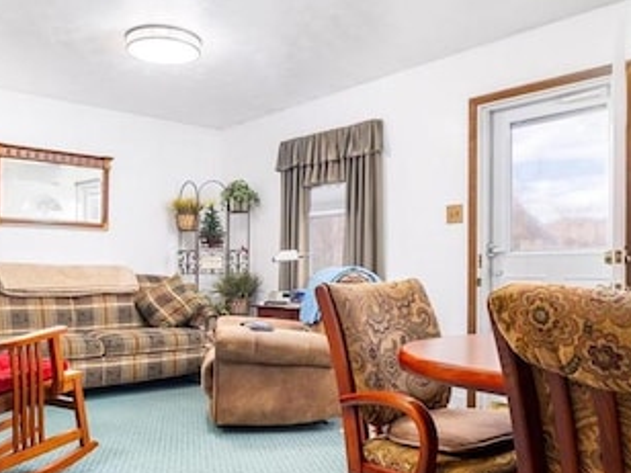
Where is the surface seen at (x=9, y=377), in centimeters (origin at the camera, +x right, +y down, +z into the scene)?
(-124, 58, 240)

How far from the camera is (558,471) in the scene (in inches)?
39.6

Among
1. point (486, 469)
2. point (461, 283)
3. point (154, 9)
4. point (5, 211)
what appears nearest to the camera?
point (486, 469)

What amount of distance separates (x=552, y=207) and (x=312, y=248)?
7.22 feet

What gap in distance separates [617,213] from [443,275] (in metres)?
2.61

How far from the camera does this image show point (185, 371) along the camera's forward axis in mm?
4549

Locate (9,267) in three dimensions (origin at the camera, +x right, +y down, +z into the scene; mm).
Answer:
(-2308, 238, 4483)

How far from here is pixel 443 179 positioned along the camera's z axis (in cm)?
428

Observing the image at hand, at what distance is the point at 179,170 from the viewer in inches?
233

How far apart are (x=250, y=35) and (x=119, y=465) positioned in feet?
8.60

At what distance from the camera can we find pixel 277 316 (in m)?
4.92

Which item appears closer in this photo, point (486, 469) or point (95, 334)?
point (486, 469)

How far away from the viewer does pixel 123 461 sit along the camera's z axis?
268 centimetres

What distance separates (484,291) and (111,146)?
3510 mm

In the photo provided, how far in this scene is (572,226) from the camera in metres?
3.68

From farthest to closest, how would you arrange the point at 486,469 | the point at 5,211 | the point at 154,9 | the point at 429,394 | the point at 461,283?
the point at 5,211 > the point at 461,283 > the point at 154,9 > the point at 429,394 > the point at 486,469

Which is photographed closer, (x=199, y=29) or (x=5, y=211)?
(x=199, y=29)

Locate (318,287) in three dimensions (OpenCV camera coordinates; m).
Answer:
(0.01, 0.15, 1.74)

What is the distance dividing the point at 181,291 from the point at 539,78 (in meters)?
3.14

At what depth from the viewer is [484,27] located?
150 inches

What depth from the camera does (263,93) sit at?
509 centimetres

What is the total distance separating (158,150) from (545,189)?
356 centimetres
